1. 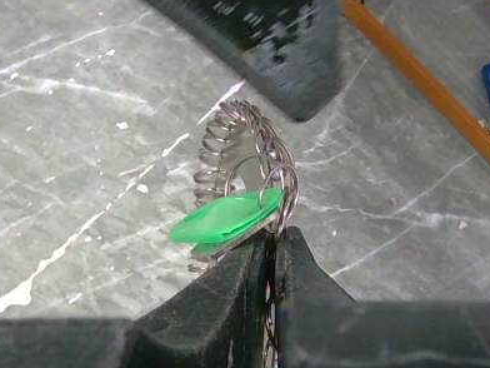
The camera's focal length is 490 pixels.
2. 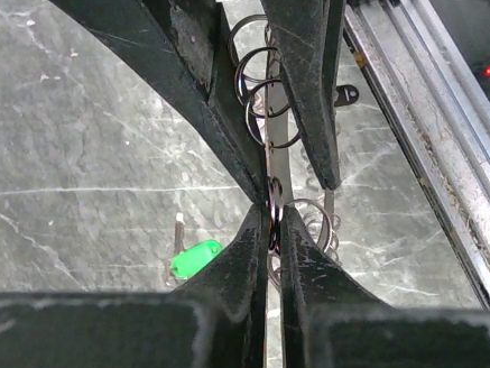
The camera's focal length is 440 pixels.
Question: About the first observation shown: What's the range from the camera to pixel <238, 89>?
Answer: Pixel <238, 89> sits about 47.2 cm away.

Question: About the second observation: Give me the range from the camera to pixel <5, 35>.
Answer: Approximately 52.2 cm.

